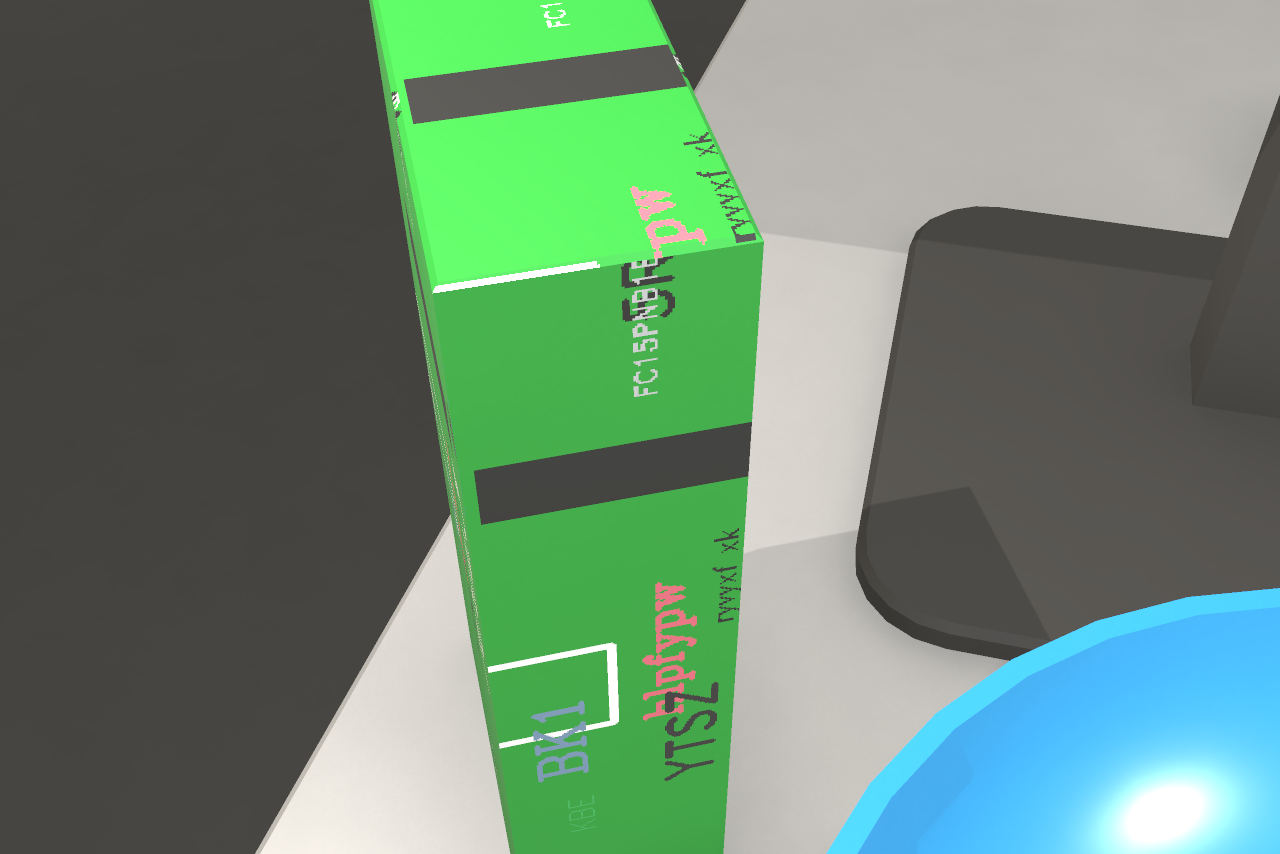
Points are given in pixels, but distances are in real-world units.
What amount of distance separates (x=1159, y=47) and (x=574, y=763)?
414 millimetres

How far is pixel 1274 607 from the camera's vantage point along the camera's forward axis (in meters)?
0.19

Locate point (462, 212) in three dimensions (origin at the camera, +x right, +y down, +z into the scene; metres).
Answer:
(-0.021, -0.025, 0.170)

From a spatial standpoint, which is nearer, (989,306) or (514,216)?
(514,216)

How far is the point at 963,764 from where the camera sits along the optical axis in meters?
0.18

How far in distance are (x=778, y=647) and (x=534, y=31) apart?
193mm

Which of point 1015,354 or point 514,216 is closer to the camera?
point 514,216

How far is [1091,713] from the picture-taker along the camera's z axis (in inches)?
7.42

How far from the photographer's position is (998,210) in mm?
454

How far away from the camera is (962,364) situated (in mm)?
406

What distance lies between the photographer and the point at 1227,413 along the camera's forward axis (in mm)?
391

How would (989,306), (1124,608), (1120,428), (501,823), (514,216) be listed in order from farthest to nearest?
(989,306), (1120,428), (1124,608), (501,823), (514,216)

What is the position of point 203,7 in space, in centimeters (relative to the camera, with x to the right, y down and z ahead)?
(-62.3, -59.9, 205.8)

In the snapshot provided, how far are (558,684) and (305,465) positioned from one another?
1.26 m

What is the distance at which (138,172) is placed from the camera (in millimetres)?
1783

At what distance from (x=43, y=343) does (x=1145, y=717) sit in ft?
5.10

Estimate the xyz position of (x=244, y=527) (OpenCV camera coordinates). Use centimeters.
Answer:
(-37.9, 9.6, 138.1)

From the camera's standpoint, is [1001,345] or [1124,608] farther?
[1001,345]

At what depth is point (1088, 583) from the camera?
1.152ft

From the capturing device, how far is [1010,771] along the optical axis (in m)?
0.18

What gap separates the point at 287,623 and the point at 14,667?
238 mm

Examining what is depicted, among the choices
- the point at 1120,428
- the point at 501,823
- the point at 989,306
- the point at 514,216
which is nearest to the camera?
the point at 514,216

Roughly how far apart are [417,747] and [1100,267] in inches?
9.75
